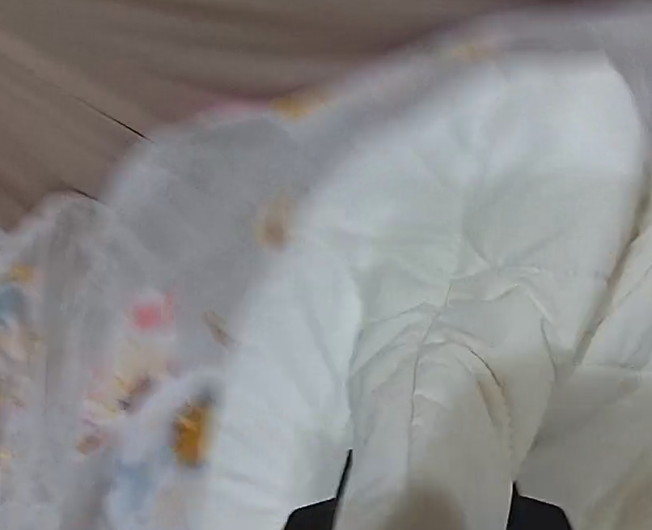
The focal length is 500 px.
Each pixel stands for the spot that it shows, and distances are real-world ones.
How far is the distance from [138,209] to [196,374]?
0.28m

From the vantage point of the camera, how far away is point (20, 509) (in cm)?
51.0

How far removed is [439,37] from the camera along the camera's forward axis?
17.45 inches

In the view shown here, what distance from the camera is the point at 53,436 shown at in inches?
21.72

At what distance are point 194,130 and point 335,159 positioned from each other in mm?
242

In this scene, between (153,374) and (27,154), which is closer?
(153,374)

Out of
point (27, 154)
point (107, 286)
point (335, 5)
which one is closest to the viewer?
point (335, 5)

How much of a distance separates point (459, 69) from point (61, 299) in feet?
2.09

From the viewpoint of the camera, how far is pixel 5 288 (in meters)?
0.70

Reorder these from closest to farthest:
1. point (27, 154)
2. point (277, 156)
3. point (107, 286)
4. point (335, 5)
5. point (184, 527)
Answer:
point (184, 527) < point (335, 5) < point (277, 156) < point (107, 286) < point (27, 154)

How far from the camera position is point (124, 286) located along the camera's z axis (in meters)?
0.59

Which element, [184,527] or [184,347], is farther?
[184,347]

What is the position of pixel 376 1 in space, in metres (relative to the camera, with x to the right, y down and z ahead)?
(0.035, -0.250, 0.428)

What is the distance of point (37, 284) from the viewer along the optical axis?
2.398ft

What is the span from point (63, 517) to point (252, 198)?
0.40 m

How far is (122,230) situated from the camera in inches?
24.93

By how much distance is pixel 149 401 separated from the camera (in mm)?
452

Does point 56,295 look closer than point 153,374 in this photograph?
No

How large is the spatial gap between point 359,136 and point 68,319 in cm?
50.2

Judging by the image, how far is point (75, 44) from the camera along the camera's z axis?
540 mm

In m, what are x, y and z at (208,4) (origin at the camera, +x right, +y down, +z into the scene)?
(-0.131, -0.269, 0.461)

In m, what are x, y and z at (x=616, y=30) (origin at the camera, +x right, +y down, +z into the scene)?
(0.214, -0.197, 0.319)

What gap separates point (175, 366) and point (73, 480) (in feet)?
0.64
